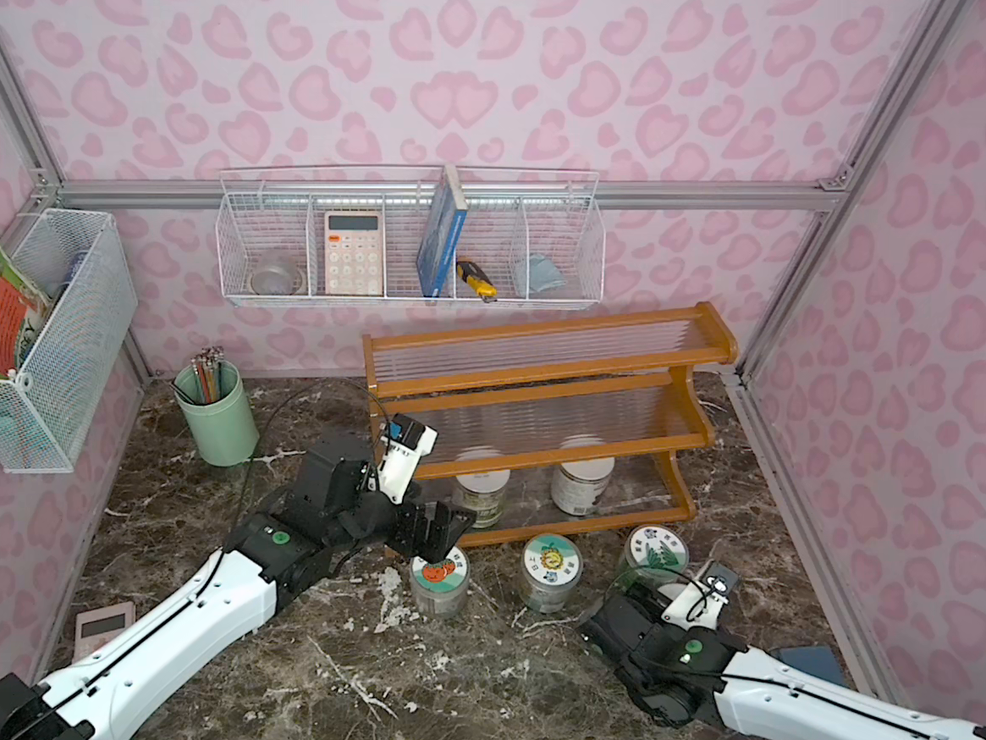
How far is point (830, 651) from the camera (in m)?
0.870
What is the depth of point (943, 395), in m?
0.830
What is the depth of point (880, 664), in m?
0.919
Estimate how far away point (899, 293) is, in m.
0.904
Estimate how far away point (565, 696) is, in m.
0.850
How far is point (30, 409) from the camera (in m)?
0.728
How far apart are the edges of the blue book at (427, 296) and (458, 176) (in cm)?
18.1
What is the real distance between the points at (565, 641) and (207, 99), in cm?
91.2
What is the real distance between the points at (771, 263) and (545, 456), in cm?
56.8
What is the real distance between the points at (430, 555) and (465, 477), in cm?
26.0
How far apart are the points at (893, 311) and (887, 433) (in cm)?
17.8
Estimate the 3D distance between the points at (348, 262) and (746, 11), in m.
0.618
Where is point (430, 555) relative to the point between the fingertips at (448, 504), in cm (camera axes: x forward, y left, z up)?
-8.8, 2.4, -4.4
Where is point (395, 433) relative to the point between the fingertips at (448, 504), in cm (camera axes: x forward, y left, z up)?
-9.5, 6.1, 8.7
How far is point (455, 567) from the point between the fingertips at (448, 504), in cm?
14.3
